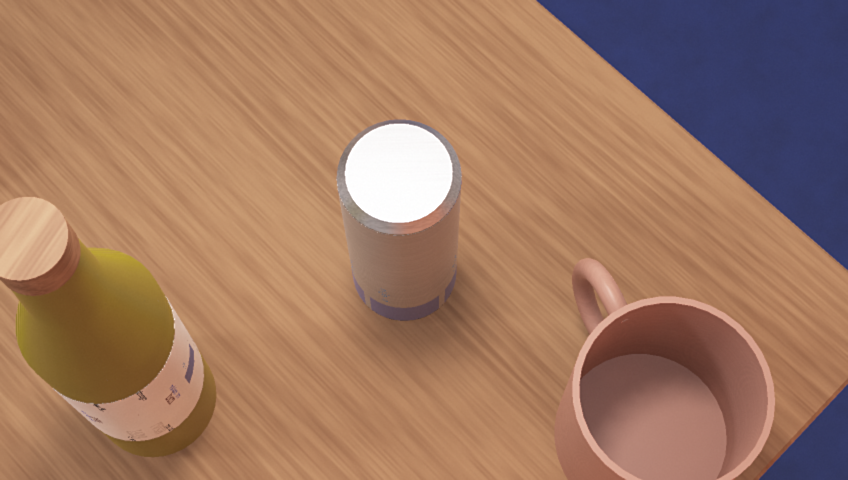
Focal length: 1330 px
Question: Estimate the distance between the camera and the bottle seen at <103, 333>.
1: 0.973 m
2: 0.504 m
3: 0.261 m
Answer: 2: 0.504 m

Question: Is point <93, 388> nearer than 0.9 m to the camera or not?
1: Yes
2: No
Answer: 1: Yes

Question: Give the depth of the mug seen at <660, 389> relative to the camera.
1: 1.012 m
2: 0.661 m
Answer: 2: 0.661 m

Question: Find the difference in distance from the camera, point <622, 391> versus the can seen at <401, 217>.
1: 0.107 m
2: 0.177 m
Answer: 1: 0.107 m

